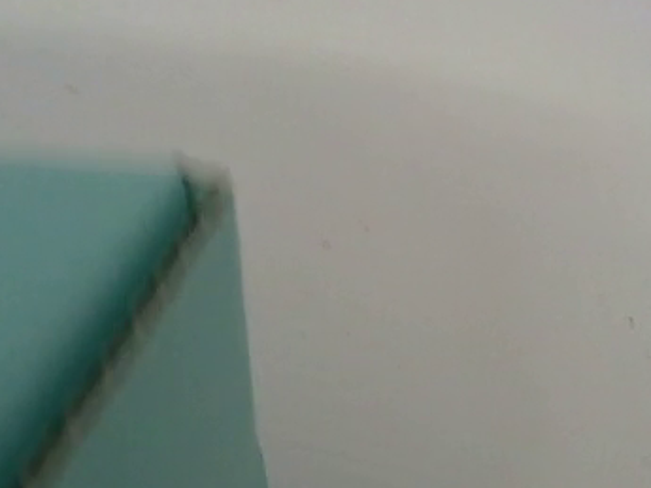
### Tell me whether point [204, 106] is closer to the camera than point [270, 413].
No.

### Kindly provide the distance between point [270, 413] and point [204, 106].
0.082 m.

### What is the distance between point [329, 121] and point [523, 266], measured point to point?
0.062 m.

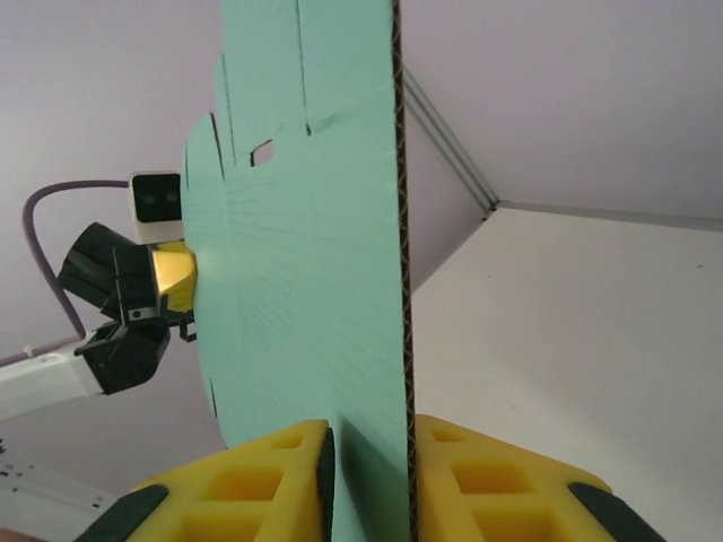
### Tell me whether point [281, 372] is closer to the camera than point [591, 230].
Yes.

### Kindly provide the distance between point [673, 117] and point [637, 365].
0.261 m.

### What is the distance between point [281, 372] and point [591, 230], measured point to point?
0.616 m.

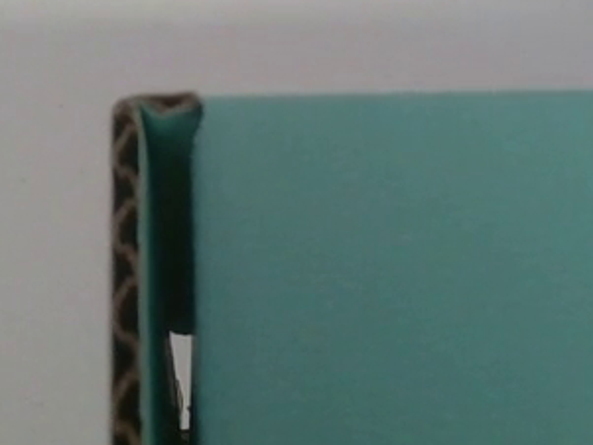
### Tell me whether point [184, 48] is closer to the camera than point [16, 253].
No.

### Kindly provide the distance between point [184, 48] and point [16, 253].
0.115 m.

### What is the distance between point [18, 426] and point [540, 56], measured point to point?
0.334 m.

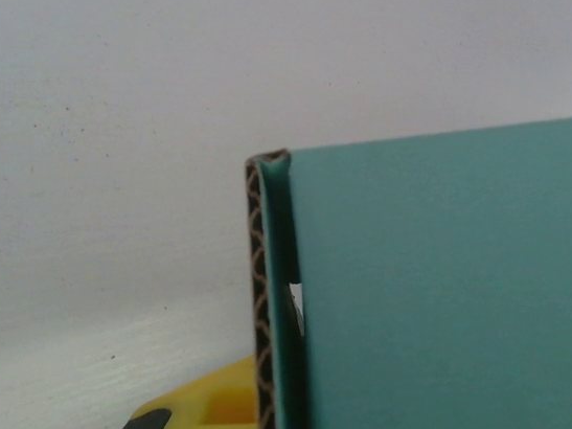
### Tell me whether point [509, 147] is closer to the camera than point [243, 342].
Yes.

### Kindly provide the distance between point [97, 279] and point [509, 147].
0.140 m.

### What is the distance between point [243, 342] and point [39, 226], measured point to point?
0.087 m.

